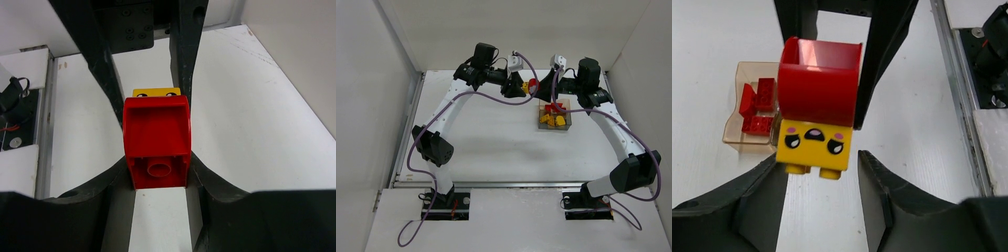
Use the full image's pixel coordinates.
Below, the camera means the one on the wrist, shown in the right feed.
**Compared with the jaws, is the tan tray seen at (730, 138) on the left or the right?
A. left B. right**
A

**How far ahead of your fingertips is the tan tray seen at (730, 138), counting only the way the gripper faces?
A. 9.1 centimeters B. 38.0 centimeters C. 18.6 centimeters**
C

